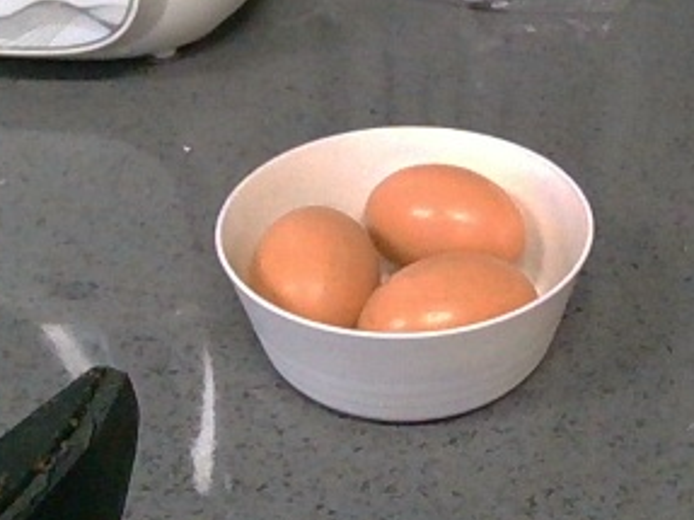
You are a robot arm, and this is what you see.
The white bowl seen at <409, 376> sits 27 cm from the camera.
The physical width of the white bowl seen at <409, 376> comes out to 11 cm.
